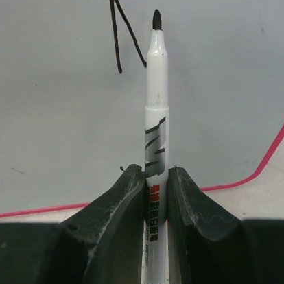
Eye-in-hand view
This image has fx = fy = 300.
> Depth estimate for the marker at (x=157, y=101), please.
a: 4.5 centimeters b: 7.3 centimeters c: 11.6 centimeters
c: 11.6 centimeters
> How far from the camera would you say the spot at (x=69, y=106) is?
a: 3.6 centimeters b: 15.4 centimeters c: 5.9 centimeters d: 9.5 centimeters
b: 15.4 centimeters
> How far back from the lens is the spot at (x=19, y=125)?
a: 16.3 centimeters b: 25.5 centimeters
a: 16.3 centimeters
> How far away does the spot at (x=237, y=53) sit from the point where this was shot?
a: 7.4 centimeters b: 13.5 centimeters c: 24.8 centimeters
b: 13.5 centimeters
> How far is the spot at (x=69, y=106) from the marker at (x=157, y=101)?
a: 3.2 centimeters b: 10.3 centimeters c: 5.7 centimeters
c: 5.7 centimeters
> Report the depth value at the spot at (x=272, y=60).
a: 14.1 centimeters b: 19.8 centimeters
a: 14.1 centimeters
